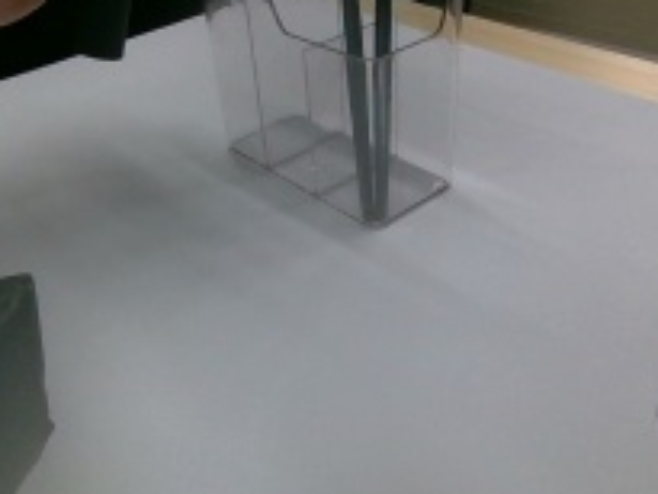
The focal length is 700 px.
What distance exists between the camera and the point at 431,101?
12.58 inches

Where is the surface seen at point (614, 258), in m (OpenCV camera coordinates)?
(0.124, 0.005, 0.309)

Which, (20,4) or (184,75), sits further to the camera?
(184,75)

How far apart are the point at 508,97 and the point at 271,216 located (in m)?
0.18

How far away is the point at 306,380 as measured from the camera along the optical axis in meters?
0.26

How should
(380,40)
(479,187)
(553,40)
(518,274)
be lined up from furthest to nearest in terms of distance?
(553,40) → (479,187) → (380,40) → (518,274)

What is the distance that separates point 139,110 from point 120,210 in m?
0.12

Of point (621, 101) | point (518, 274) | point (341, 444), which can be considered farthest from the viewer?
point (621, 101)

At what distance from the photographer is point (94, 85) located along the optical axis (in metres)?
0.51

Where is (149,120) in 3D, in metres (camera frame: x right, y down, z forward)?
(-0.117, -0.083, 0.451)

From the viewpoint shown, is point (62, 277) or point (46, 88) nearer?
point (62, 277)

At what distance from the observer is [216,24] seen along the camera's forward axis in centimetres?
35.9

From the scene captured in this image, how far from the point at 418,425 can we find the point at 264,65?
0.625 feet

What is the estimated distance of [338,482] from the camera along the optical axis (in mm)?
225

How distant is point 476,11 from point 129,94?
138.1cm

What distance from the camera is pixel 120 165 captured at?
15.96 inches

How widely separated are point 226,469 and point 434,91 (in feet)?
0.61

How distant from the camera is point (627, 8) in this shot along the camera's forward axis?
4.841 ft

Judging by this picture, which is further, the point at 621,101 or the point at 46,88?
the point at 46,88

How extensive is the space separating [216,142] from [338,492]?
253mm

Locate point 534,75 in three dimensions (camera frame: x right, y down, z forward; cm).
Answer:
(13.4, -11.2, 46.5)

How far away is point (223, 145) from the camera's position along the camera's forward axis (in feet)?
1.37

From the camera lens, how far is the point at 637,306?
0.931 ft
